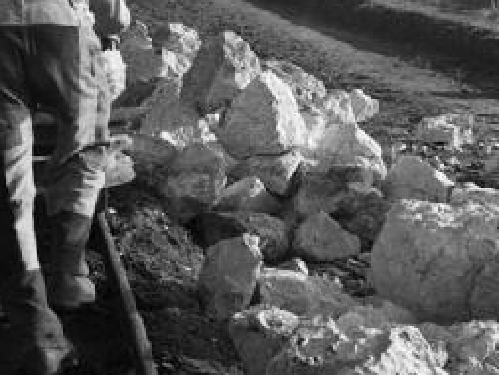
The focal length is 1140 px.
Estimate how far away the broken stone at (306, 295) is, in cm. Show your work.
Endpoints: (258, 282), (354, 304)
Real size ≈ 37.8 cm
Size in pixels = √((354 − 258)² + (304 − 282)²) = 98 px
Distance = focal length × real size / size in pixels = 1140 × 37.8 / 98 = 439.7 cm
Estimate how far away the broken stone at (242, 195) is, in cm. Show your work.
Endpoints: (214, 204), (278, 205)
Real size ≈ 33.1 cm
Size in pixels = √((278 − 214)² + (205 − 204)²) = 64 px
Distance = focal length × real size / size in pixels = 1140 × 33.1 / 64 = 589.6 cm
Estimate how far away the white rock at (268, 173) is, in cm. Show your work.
Endpoints: (232, 169), (299, 169)
Real size ≈ 36.2 cm
Size in pixels = 299 − 232 = 67 px
Distance = focal length × real size / size in pixels = 1140 × 36.2 / 67 = 615.9 cm
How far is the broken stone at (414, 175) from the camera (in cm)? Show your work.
Endpoints: (383, 182), (453, 182)
Real size ≈ 36.4 cm
Size in pixels = 453 − 383 = 70 px
Distance = focal length × real size / size in pixels = 1140 × 36.4 / 70 = 592.8 cm
